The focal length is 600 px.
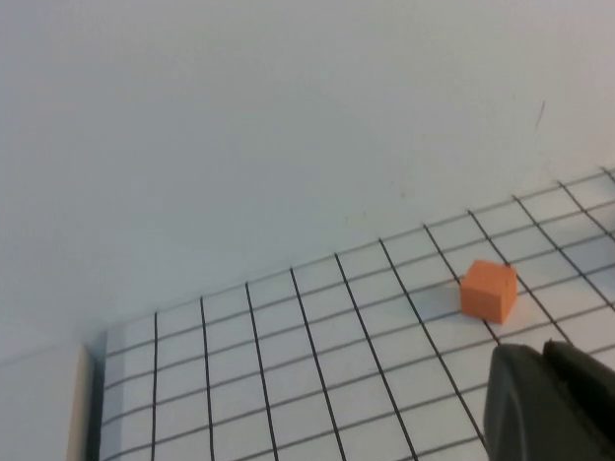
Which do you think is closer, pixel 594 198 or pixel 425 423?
pixel 425 423

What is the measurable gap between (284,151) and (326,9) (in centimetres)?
12.9

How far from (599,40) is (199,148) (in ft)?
1.25

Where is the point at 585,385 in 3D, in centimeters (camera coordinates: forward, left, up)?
(9.5, -4.4, -2.5)

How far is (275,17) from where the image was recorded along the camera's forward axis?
0.47 metres

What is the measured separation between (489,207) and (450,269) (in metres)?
0.10

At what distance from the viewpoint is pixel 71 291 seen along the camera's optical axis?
59.1 cm

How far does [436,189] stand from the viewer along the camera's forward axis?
61.7 centimetres

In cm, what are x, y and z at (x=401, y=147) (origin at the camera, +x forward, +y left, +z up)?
(57.7, -9.0, 8.0)

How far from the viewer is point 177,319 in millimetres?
620

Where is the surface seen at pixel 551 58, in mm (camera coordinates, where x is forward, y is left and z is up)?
(556, -224, 158)

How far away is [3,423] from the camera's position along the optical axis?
56.1cm

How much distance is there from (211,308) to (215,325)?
0.03 meters

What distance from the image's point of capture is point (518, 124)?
0.59 metres

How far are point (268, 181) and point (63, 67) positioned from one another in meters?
0.20

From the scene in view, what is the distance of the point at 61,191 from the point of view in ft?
1.72

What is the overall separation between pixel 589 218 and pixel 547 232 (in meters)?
0.04

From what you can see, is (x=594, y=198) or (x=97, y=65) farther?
(x=594, y=198)

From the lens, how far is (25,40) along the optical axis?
17.46 inches

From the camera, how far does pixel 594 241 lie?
57.1 cm
